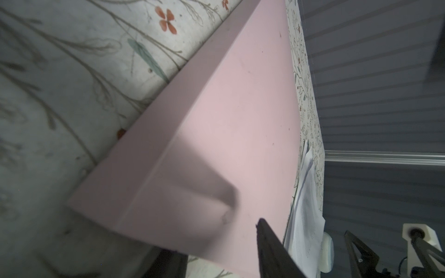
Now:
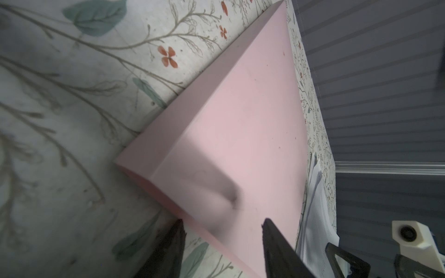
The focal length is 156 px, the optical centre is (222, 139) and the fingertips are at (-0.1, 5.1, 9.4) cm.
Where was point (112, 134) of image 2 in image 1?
[106, 100]
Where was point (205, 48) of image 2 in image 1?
[205, 16]
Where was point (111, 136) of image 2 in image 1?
[104, 101]
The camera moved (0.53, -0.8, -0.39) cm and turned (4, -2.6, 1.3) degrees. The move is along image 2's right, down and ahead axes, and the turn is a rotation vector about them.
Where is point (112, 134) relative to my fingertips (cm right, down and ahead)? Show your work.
Same point in image 1: (106, 100)
Lens distortion: small
Without the rotation = (106, 100) rotated by (-4, 2.6, -1.3) degrees = (117, 115)
Disparity in y = 115 - 134 = -19 px
Pixels from centre = 115 - 139 = -24 px
Depth = (focal length × move down - pixels from centre × move ahead) / disparity = (156 × (-0.8) - (-24) × (-0.39)) / (-19) = (-124.8 - 9.36) / (-19) = -134.16 / (-19) = 7.1 cm
Right of the camera = (x - centre x) × depth / focal length = (112 - 222) × 7.1 / 156 = -5.0 cm
Down from the camera = (y - centre y) × depth / focal length = (134 - 139) × 7.1 / 156 = -0.2 cm
From the fingertips = (right, down, depth) - fingertips = (-5.0, -0.2, 7.1) - (-0.1, 5.1, 9.4) = (-4.9, -5.3, -2.3) cm
Would closing now pinch that exact spot? no
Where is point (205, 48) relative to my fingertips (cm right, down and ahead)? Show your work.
Same point in image 1: (205, 16)
Lens distortion: small
Without the rotation = (205, 16) rotated by (-4, 2.6, -1.3) degrees = (210, 34)
Disparity in y = 34 - 48 = -14 px
Pixels from centre = 34 - 139 = -105 px
Depth = (focal length × move down - pixels from centre × move ahead) / disparity = (156 × (-0.8) - (-105) × (-0.39)) / (-14) = (-124.8 - 40.95) / (-14) = -165.75 / (-14) = 11.8 cm
Right of the camera ≈ -1.3 cm
Down from the camera ≈ -6.4 cm
From the fingertips = (right, down, depth) - fingertips = (-1.3, -6.4, 11.8) - (-0.1, 5.1, 9.4) = (-1.2, -11.5, 2.4) cm
Would closing now pinch that exact spot? no
